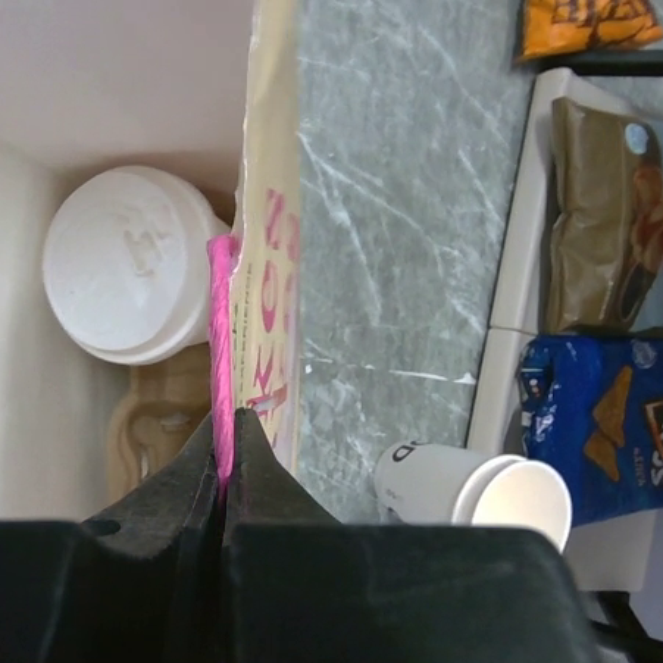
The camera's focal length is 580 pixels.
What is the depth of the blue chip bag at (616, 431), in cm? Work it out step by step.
True size ≈ 15.8 cm
Edges: (614, 339), (619, 514)
Apparent size = √((619 - 614)² + (514 - 339)²) = 175 px
Depth = focal length × true size / apparent size = 580 × 15.8 / 175 = 52.4 cm
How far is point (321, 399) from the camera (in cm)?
45.5
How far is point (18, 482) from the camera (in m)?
0.257
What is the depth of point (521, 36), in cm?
50.5
